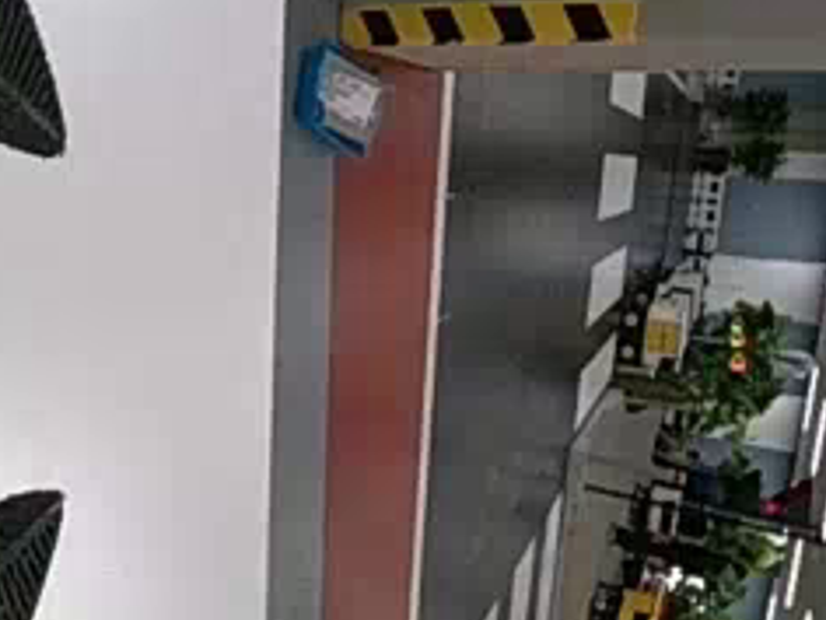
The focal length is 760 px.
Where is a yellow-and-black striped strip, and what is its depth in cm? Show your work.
Position in the image: (530, 19)
Edges: (344, 24), (638, 20)
Size in the image = √((638 − 344)² + (24 − 20)²) = 294 px
True size ≈ 78.7 cm
Distance = focal length × true size ÷ size in the image = 760 × 78.7 ÷ 294 = 203.4 cm
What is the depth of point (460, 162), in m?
3.212
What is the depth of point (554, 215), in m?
4.917
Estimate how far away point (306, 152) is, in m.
2.099
